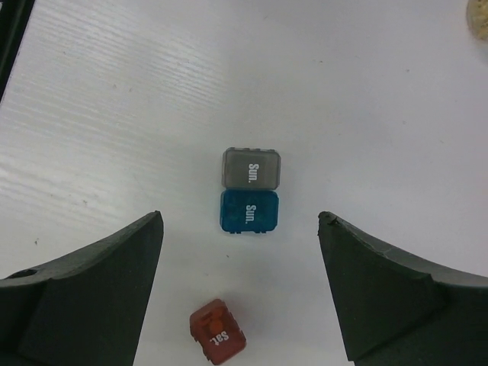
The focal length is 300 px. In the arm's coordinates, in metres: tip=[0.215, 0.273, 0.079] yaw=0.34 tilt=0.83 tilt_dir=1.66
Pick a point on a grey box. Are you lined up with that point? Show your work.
Grey box: at (248, 168)
Going straight down, the gripper lands at: (221, 202)
Gap right in the picture ≈ 0.018 m
Gap up in the picture ≈ 0.022 m
Picture right, in the arm's axes = (cos(yaw), sin(yaw)) = (cos(0.34), sin(0.34)) = (0.943, 0.333)
Picture up, in the arm's axes = (-sin(yaw), cos(yaw)) = (-0.333, 0.943)
Move = gap right * picture right + gap up * picture up = 0.018 * (0.943, 0.333) + 0.022 * (-0.333, 0.943) = (0.010, 0.027) m
Target = tip + move = (0.215, 0.273) + (0.010, 0.027) = (0.225, 0.300) m
Length of the move = sqrt(0.010^2 + 0.027^2) = 0.029 m
Lined up (within 0.02 m)? 0.029 >= 0.02, so no
